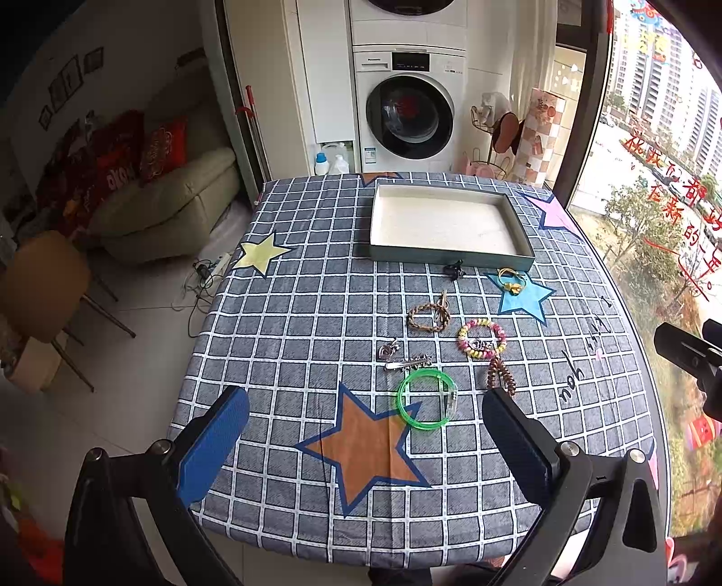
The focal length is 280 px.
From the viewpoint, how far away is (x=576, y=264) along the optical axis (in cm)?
44.3

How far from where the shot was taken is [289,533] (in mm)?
234

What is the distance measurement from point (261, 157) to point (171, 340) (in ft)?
3.171

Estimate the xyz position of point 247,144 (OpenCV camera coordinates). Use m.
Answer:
(-0.584, -0.824, 1.131)

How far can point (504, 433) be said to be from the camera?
8.6 centimetres

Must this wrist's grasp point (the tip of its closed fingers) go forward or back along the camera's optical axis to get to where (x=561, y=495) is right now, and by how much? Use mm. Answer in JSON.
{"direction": "back", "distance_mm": 84}

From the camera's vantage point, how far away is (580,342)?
1.137 feet

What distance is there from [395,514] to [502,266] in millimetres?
411

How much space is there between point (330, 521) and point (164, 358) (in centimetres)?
114.5

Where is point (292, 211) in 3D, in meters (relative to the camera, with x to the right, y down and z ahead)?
(-0.158, -0.213, 0.573)

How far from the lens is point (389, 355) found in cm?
36.2

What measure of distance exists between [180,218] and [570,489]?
4.555ft

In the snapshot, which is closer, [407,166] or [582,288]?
[582,288]

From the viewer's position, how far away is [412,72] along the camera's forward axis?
1.046 metres

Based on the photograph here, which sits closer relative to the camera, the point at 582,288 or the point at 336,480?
the point at 336,480

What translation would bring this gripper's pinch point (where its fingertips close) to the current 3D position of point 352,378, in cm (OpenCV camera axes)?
(-1.5, 5.5, 21.7)

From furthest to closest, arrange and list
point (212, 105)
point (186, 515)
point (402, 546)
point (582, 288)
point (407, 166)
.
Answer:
point (407, 166), point (212, 105), point (582, 288), point (402, 546), point (186, 515)

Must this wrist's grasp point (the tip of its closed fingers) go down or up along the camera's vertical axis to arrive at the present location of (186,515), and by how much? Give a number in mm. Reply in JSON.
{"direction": "down", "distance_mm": 18}

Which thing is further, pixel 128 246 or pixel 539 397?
pixel 128 246

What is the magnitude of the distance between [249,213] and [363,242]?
4.321 ft

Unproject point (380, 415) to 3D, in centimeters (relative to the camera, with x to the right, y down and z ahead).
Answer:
(1.9, 12.9, 31.8)

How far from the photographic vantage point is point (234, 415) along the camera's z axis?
98 millimetres

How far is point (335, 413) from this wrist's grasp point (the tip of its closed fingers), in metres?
0.217

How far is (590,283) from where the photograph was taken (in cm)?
41.3

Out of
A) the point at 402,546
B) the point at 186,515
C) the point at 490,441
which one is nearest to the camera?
the point at 186,515

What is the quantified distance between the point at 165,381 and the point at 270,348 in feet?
3.079

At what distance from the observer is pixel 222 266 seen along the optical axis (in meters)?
1.260
